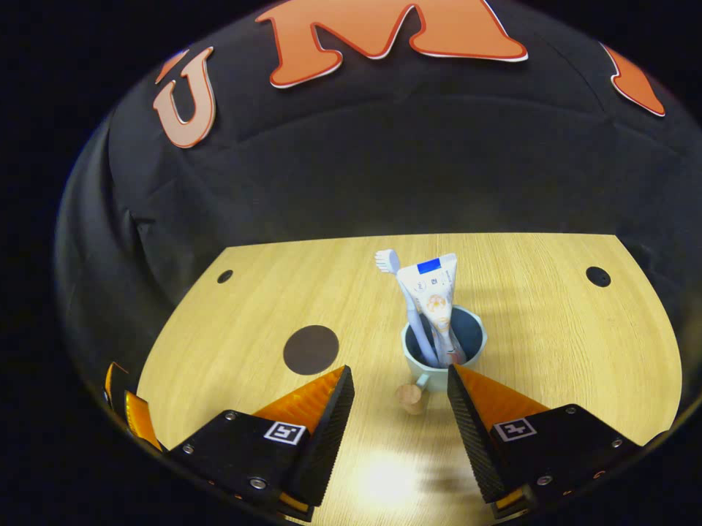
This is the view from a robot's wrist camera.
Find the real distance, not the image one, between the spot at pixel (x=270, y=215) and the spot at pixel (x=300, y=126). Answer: 0.261 m
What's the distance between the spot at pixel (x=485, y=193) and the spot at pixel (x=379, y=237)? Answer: 0.233 m
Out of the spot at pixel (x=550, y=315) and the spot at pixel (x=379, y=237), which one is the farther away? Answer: the spot at pixel (x=379, y=237)
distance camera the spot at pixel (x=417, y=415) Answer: 0.207 m
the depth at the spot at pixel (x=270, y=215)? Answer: 0.546 m
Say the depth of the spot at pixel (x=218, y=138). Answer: 0.390 m
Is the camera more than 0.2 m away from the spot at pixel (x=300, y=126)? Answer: yes
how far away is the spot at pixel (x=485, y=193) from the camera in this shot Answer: 0.350 m
